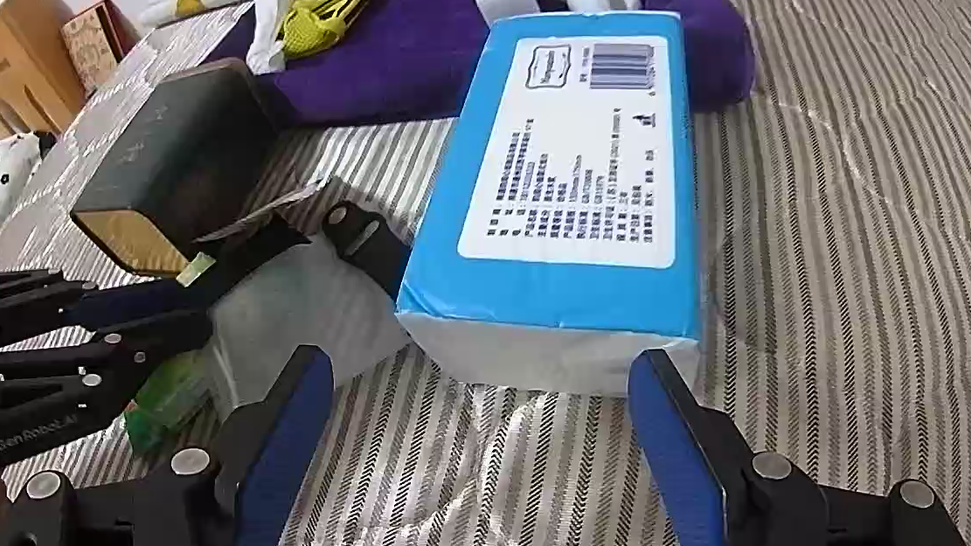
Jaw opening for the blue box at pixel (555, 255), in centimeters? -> 9
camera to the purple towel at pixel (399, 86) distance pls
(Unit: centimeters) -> 28
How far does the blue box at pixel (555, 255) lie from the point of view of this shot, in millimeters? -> 153
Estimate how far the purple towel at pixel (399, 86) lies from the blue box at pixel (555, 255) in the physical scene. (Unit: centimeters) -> 17
